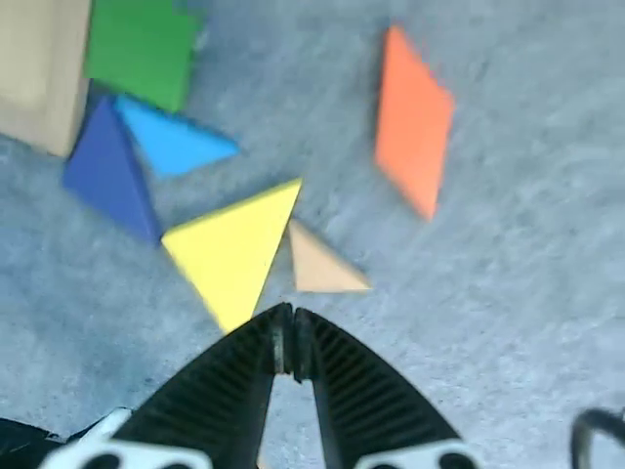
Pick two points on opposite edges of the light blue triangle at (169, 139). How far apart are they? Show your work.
Physical size ~ 2.5 cm
Opposite edges: (155, 171), (180, 117)
Size in pixels = sqrt((180 - 155)**2 + (171 - 117)**2) = 60 px
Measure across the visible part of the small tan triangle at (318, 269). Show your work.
Physical size ~ 2.5 cm
Opposite edges: (300, 292), (333, 251)
Size in pixels = sqrt((333 - 300)**2 + (292 - 251)**2) = 53 px
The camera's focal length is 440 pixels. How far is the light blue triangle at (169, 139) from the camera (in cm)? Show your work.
Depth = focal length * physical size / size in pixels = 440 * 2.5 / 60 = 18.3 cm
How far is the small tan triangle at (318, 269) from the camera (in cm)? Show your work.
Depth = focal length * physical size / size in pixels = 440 * 2.5 / 53 = 20.8 cm
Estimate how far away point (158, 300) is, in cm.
22.3
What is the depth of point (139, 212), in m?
0.190
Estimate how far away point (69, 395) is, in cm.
25.9
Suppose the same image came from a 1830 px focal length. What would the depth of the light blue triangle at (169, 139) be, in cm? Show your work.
Depth = focal length * physical size / size in pixels = 1830 * 2.5 / 60 = 76.2 cm
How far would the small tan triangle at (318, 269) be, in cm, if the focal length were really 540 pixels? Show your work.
Depth = focal length * physical size / size in pixels = 540 * 2.5 / 53 = 25.5 cm
